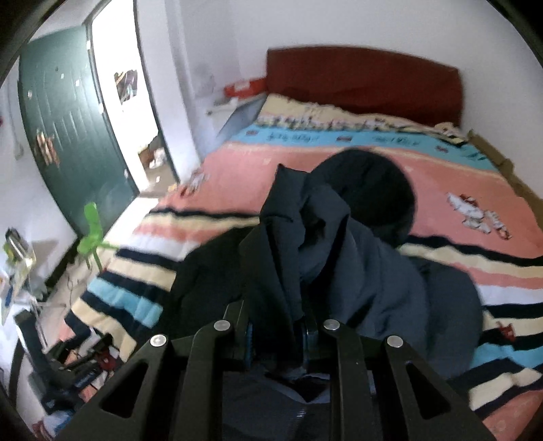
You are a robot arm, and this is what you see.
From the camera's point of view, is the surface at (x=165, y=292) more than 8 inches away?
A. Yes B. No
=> A
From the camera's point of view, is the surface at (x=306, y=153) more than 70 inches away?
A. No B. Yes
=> A
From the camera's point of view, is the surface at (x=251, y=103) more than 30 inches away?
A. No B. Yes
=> B
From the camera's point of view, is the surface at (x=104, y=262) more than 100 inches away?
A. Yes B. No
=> B
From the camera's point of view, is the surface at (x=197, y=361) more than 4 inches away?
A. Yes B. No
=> B
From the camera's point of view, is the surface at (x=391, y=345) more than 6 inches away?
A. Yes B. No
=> B
